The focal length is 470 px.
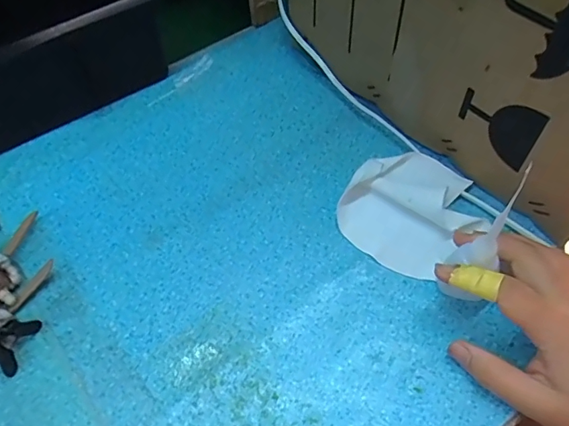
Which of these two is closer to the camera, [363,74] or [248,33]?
[363,74]

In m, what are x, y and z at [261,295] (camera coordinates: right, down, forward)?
(-0.017, 0.060, 0.338)

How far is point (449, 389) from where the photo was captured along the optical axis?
0.296m

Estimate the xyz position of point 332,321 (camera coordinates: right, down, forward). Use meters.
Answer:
(0.033, 0.076, 0.325)

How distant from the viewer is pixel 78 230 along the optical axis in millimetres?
378

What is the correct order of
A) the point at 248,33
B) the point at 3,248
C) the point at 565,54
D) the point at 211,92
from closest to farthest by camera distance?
the point at 565,54
the point at 3,248
the point at 211,92
the point at 248,33

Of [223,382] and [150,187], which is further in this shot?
[150,187]

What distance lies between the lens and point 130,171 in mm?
411

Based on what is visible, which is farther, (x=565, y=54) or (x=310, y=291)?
(x=310, y=291)

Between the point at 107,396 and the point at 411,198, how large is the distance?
0.253 m

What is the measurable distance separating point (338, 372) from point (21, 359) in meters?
0.214

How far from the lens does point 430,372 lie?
0.993 feet

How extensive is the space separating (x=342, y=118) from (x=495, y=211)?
15.6 cm

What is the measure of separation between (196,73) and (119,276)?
0.744 ft

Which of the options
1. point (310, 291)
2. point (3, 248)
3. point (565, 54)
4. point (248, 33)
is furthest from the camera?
point (248, 33)

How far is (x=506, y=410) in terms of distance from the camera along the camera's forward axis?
0.940 ft

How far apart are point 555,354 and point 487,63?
0.590 ft

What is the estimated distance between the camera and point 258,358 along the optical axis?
1.027 feet

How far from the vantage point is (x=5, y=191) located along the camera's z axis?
40.4cm

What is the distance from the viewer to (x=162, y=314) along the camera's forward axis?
13.19 inches

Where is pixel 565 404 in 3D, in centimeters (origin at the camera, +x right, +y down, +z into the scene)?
(16.0, 10.9, 26.4)

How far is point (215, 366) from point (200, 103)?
0.830ft

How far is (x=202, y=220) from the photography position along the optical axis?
0.377 metres
